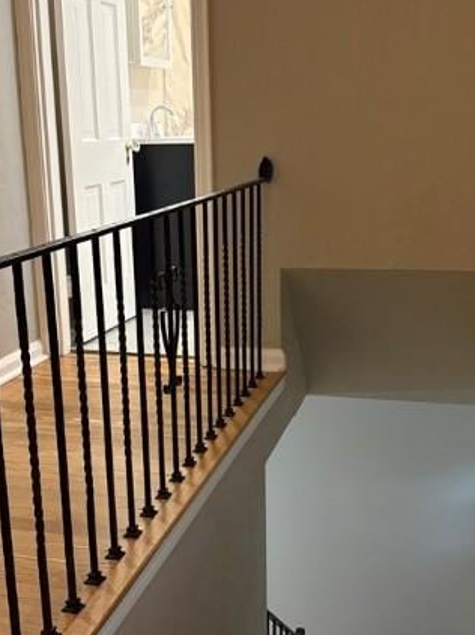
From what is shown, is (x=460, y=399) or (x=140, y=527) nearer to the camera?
(x=140, y=527)

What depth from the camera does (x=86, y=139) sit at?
3899 mm

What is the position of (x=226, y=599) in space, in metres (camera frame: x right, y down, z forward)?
(-0.04, 1.03, 2.93)

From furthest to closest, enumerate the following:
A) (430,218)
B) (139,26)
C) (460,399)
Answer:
1. (139,26)
2. (460,399)
3. (430,218)

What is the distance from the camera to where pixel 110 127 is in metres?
4.15

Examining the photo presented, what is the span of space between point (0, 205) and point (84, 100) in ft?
2.57

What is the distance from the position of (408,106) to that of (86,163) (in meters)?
1.56

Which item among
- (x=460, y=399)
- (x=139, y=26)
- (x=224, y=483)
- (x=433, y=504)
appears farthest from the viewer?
(x=433, y=504)

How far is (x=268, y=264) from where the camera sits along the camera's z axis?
3.51 m

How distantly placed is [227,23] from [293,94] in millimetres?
397

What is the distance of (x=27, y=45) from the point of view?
3504 mm

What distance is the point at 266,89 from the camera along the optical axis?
3313 mm

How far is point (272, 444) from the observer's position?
11.5ft

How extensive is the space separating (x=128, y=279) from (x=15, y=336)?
3.44 ft

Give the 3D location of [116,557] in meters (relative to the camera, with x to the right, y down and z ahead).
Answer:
(-0.31, 0.62, 2.05)

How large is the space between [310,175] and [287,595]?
4.18m

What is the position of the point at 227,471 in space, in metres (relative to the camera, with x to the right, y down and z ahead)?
(-0.04, 0.54, 2.83)

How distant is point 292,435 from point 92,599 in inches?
167

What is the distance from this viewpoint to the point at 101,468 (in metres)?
2.55

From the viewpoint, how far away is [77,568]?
2.06m

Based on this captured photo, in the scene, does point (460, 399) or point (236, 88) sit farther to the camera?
point (460, 399)

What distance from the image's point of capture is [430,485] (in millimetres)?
5906

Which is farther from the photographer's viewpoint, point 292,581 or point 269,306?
point 292,581
